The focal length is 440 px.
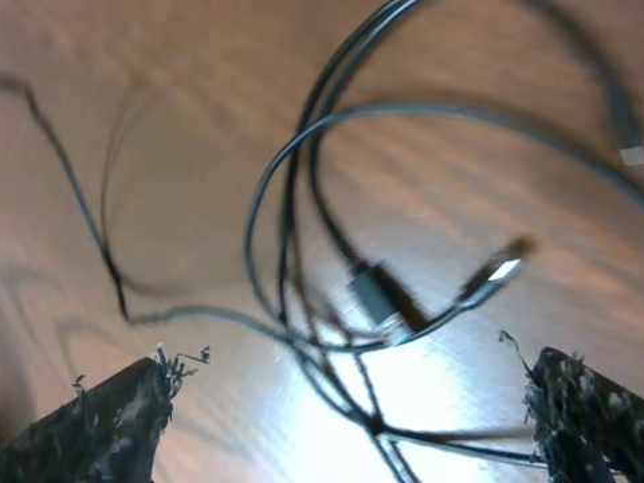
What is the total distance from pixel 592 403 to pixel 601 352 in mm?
134

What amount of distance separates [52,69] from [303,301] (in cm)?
30.9

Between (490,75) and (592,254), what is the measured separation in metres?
0.09

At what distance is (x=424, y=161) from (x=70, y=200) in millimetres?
299

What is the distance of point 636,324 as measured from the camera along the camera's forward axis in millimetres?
173

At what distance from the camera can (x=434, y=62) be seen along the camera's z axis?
21.3 centimetres

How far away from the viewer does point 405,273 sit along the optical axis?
222 millimetres

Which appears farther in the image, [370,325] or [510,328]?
[370,325]

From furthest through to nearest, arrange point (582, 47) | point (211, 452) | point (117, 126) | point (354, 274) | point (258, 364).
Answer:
1. point (117, 126)
2. point (211, 452)
3. point (258, 364)
4. point (354, 274)
5. point (582, 47)

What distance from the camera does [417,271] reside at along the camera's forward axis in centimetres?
21.9

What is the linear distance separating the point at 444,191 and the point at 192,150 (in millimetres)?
172

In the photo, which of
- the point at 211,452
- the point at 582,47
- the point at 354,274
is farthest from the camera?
the point at 211,452

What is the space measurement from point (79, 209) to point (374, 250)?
26.1cm

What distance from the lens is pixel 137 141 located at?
321 mm

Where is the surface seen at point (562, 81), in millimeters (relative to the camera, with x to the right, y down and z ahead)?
(105, -70, 185)

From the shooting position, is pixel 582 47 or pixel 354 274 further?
pixel 354 274

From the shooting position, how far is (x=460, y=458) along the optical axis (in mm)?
209

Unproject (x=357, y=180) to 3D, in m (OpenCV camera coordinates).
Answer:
(0.019, -0.033, 0.234)

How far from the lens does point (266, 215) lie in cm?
26.5

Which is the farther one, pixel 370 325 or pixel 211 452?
pixel 211 452

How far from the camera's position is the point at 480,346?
0.669 ft

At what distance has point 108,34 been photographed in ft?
1.10

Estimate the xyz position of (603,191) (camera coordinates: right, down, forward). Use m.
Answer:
(0.118, -0.021, 0.178)
